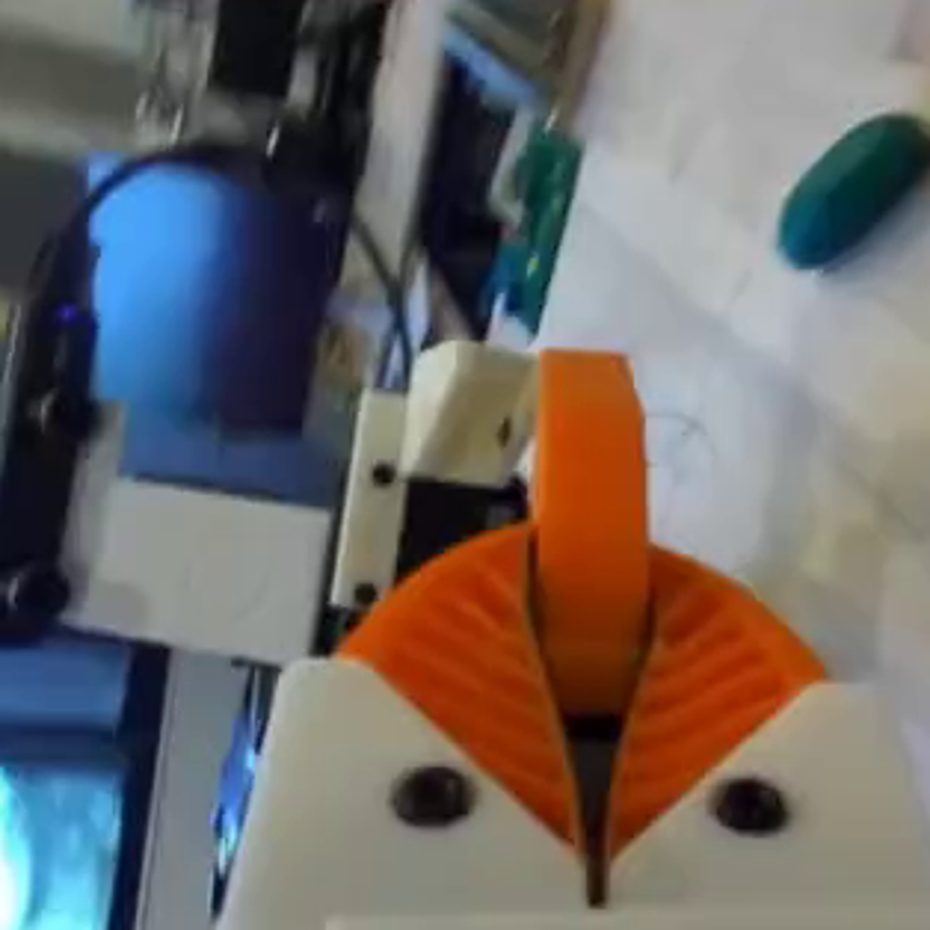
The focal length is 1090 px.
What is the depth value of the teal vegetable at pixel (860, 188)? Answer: 0.417m
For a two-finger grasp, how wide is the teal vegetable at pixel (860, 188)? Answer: 0.037m
